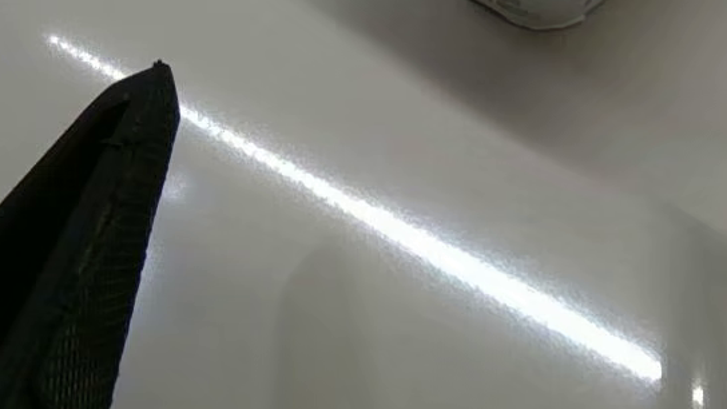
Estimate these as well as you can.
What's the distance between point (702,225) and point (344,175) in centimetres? 6.8 centimetres.
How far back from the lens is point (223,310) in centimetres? 16.3 centimetres.
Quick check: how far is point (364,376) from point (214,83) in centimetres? 6.7 centimetres.
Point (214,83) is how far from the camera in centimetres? 18.0 centimetres.
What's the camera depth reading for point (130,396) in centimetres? 15.9 centimetres.
